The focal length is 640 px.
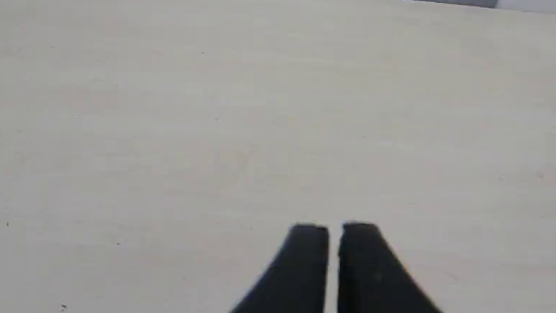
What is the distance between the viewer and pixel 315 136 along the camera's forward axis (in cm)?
46.2

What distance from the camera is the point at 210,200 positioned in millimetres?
393

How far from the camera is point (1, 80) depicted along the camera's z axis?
473mm

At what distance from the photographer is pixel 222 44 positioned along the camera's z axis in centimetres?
55.9

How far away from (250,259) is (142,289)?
0.195ft

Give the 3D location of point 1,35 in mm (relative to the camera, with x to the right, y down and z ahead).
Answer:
(-220, -97, 525)

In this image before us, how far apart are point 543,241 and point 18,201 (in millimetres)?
315

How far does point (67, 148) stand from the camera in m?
0.418

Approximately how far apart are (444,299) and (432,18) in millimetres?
393

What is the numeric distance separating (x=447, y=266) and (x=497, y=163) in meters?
0.124

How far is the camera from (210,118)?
1.525 feet

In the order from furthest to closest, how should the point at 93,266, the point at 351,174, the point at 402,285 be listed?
1. the point at 351,174
2. the point at 93,266
3. the point at 402,285

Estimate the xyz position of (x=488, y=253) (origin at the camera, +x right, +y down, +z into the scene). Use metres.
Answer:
(0.127, 0.058, 0.381)

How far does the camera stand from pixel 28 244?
1.146 feet

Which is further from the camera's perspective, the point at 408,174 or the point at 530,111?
the point at 530,111

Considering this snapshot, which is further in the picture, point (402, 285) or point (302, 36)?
point (302, 36)

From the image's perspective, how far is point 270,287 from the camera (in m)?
0.091

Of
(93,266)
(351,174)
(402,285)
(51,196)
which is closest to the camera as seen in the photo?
(402,285)

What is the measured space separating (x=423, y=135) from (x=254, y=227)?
0.169 meters

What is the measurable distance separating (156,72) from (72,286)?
22.0cm

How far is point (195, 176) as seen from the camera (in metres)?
0.410

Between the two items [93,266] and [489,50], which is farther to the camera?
[489,50]

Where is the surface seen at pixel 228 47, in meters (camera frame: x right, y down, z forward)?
(-0.043, -0.095, 0.555)
